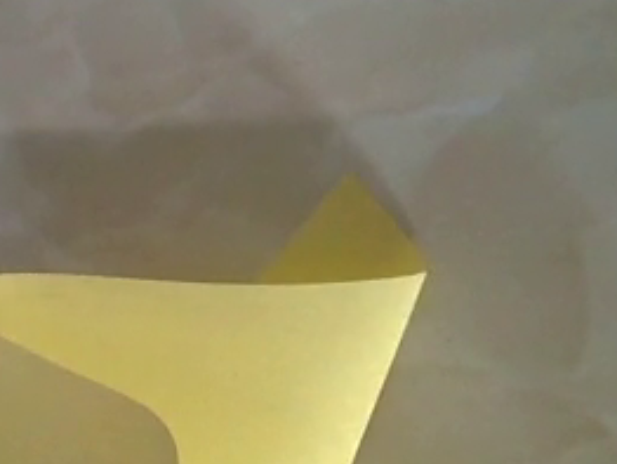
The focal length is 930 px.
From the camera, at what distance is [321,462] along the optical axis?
0.118m

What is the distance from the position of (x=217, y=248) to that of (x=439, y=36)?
4.0 centimetres

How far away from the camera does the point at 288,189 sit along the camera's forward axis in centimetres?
11.6

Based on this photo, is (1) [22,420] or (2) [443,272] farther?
(1) [22,420]

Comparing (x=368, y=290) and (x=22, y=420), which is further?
(x=22, y=420)

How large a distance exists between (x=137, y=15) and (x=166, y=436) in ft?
0.185

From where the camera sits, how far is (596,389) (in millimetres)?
99

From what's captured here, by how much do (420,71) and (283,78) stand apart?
18 millimetres

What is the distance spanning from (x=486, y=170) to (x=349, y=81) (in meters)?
0.019

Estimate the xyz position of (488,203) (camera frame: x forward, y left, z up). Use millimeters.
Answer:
(101, -18, 3)

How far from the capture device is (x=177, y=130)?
12.4 cm

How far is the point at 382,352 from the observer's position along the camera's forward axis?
11.1 cm

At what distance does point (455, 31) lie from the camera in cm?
10.0

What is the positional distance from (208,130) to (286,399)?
3.6 cm

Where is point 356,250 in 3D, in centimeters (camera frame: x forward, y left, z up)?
(11.0, -0.5, -0.2)

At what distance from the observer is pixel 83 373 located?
0.125 meters

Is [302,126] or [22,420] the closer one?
[302,126]

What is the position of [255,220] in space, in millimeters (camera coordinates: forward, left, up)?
(119, 7, 1)

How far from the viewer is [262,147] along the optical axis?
117mm

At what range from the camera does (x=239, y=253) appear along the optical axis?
0.122m

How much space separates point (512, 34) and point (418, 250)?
25mm
